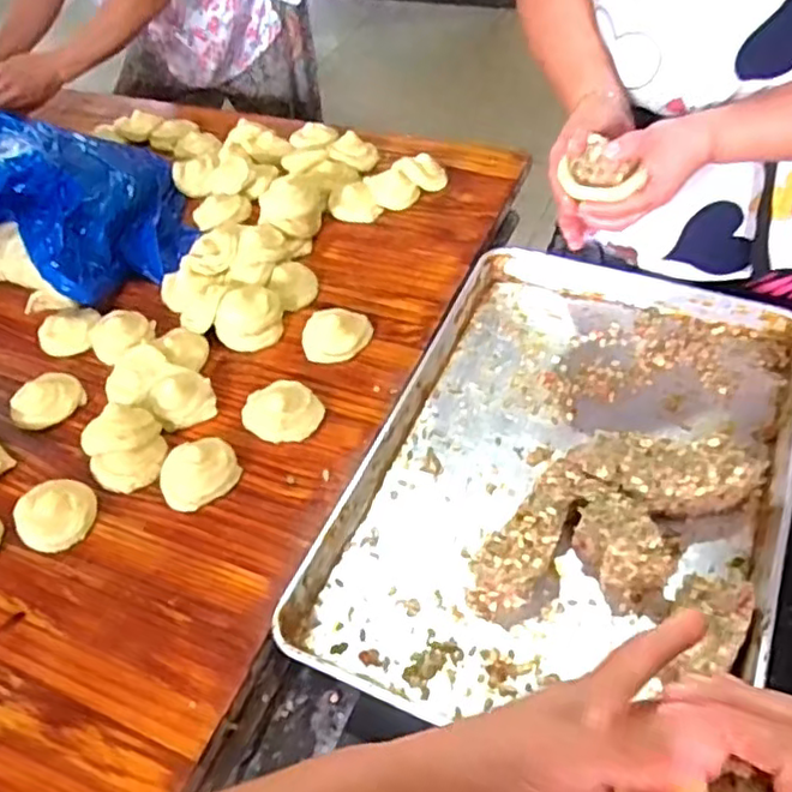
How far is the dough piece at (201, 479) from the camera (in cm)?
79.3
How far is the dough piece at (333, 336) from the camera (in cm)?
91.5
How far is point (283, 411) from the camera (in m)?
0.820
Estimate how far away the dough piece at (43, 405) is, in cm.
89.5
